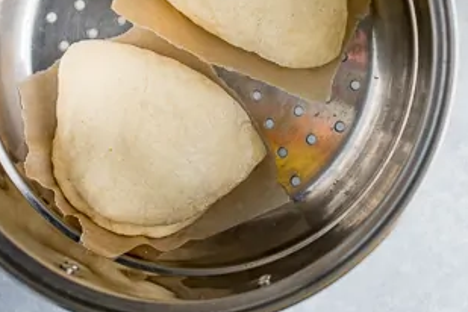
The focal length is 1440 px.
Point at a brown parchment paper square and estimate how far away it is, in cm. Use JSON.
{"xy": [99, 237], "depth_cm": 76.7}
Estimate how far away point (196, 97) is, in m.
0.773
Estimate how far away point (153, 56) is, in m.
0.778
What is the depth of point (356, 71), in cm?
81.2
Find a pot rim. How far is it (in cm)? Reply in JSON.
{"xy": [73, 287], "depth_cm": 70.6}
